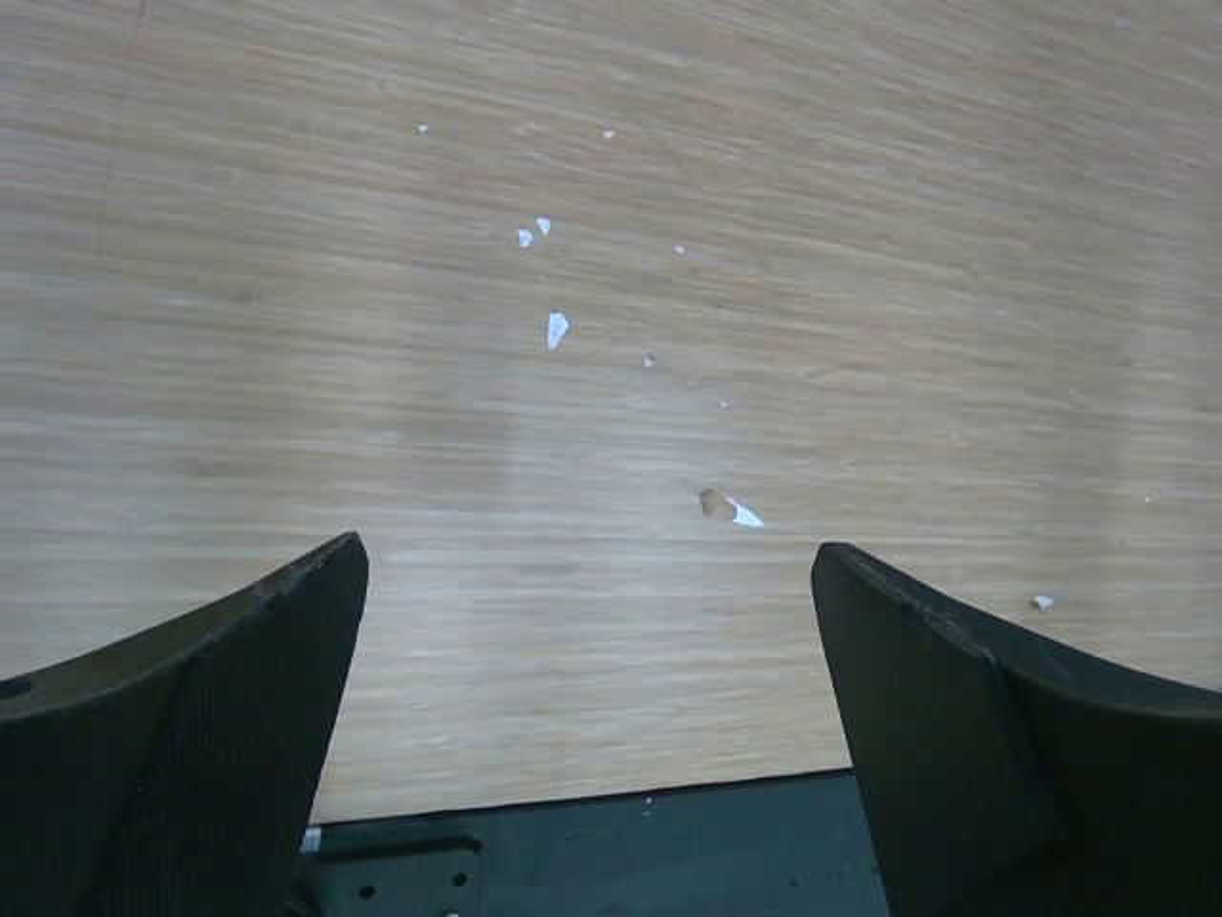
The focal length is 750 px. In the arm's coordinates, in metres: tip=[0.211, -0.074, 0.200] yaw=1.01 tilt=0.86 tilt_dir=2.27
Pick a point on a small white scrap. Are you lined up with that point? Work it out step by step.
Small white scrap: pixel (558, 323)
Spot straight below the gripper: (453, 477)
Offset right in the image ≈ 0.047 m
Offset up in the image ≈ 0.068 m
Image right, in the arm's axes = (cos(yaw), sin(yaw)) = (cos(1.01), sin(1.01)) = (0.532, 0.847)
Image up, in the arm's axes = (-sin(yaw), cos(yaw)) = (-0.847, 0.532)
Move = offset right × image right + offset up × image up = 0.047 × (0.532, 0.847) + 0.068 × (-0.847, 0.532) = (-0.033, 0.076) m
Target = tip + move = (0.211, -0.074) + (-0.033, 0.076) = (0.178, 0.002) m
Length of the move = √((-0.033)² + 0.076²) = 0.083 m
Lined up (within 0.02 m)? 0.083 ≥ 0.02, so no
